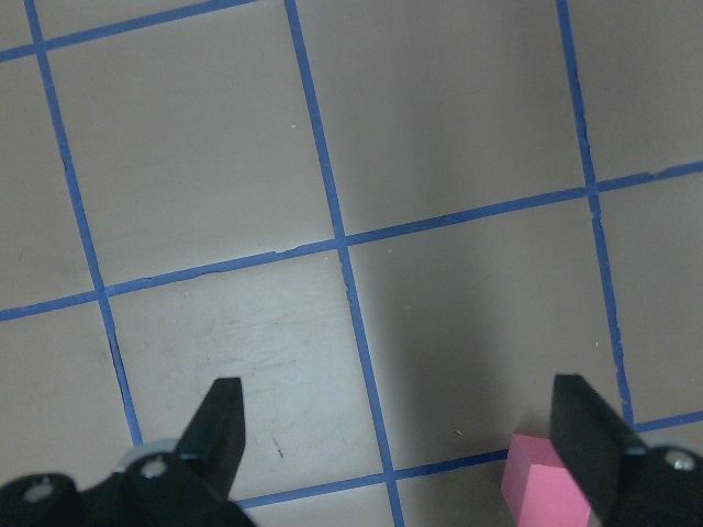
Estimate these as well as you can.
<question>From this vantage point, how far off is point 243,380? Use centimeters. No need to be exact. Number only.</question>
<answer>50</answer>
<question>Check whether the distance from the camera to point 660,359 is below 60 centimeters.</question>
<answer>Yes</answer>
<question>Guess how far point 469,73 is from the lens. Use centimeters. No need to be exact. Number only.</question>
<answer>47</answer>
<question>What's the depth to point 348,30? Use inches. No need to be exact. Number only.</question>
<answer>19</answer>
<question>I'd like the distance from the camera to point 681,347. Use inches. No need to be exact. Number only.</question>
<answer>19</answer>
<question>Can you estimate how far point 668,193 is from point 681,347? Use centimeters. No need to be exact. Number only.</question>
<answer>15</answer>
